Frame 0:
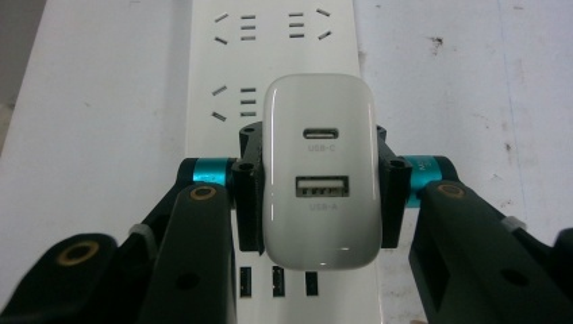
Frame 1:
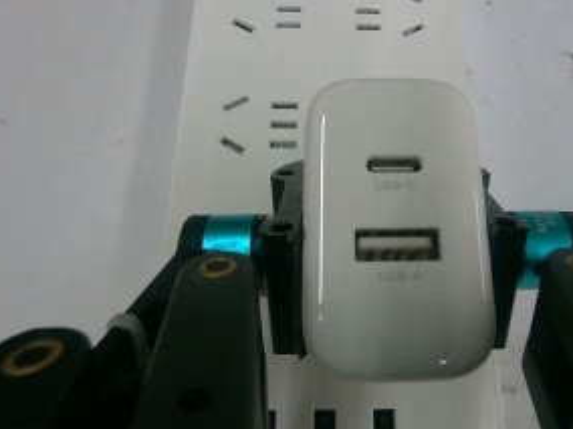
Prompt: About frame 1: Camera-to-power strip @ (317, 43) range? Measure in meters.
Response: 0.138 m

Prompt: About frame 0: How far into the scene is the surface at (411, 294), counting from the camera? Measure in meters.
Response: 0.149 m

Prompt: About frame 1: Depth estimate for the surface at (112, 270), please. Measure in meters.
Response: 0.151 m

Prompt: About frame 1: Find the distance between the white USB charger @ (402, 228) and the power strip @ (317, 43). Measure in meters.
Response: 0.082 m

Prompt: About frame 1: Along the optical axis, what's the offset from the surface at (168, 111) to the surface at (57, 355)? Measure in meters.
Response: -0.110 m

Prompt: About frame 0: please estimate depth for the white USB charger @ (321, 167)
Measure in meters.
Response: 0.088 m

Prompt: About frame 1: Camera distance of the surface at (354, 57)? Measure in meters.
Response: 0.135 m

